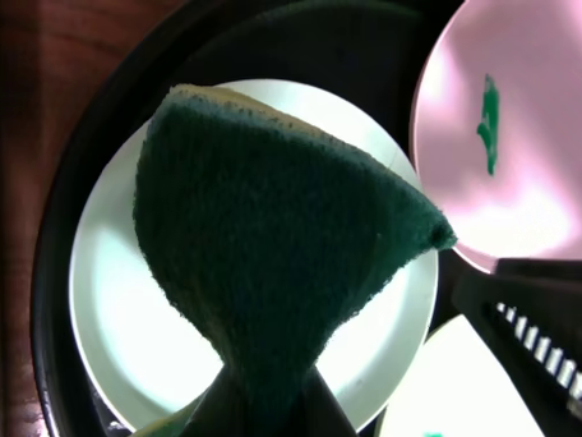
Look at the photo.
Please check if the rough green sponge near 266,230's width goes beyond 10 cm. -> No.
how far away is the rough green sponge near 266,230 from the camera in this shot -> 8 cm.
